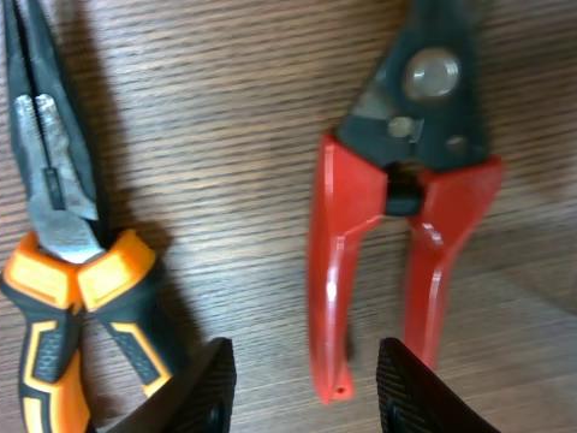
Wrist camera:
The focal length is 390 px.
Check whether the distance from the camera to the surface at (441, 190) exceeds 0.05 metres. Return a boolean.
True
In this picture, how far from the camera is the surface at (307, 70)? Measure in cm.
10 centimetres.
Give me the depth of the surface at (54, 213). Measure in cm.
10 centimetres.
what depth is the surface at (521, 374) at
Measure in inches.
6 inches.
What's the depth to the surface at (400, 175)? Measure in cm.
11 centimetres.
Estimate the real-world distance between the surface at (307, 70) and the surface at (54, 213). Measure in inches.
3 inches.
